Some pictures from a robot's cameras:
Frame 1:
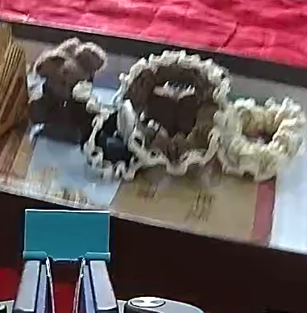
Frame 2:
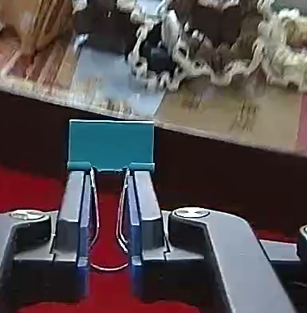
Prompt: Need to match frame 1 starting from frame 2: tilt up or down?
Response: up

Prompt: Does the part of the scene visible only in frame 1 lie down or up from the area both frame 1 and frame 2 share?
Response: up

